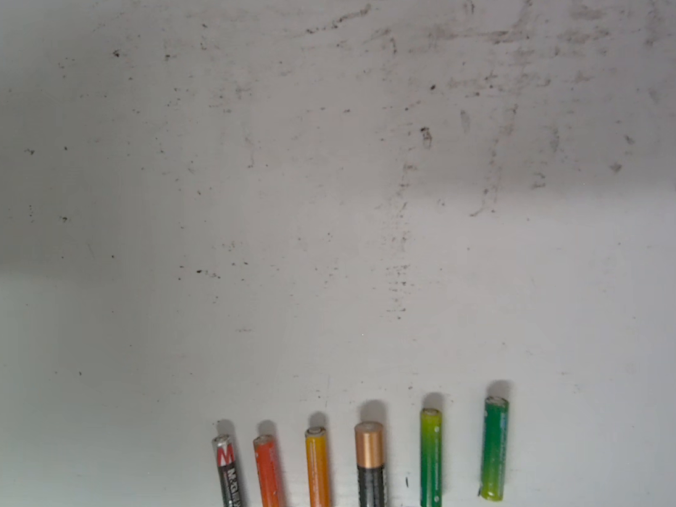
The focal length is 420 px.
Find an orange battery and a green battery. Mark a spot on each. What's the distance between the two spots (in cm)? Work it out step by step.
Orange battery: pixel (316, 436), depth ~ 20.2 cm
Green battery: pixel (496, 405), depth ~ 18.5 cm
Offset across the image ~ 8.3 cm
Depth offset = 20.2 - 18.5 = 1.7 cm
Distance = sqrt(offset across the image**2 + depth offset**2) = sqrt(8.3**2 + 1.7**2) = 8.5 cm
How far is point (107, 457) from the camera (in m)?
0.236
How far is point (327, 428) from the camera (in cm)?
20.9
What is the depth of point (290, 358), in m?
0.210
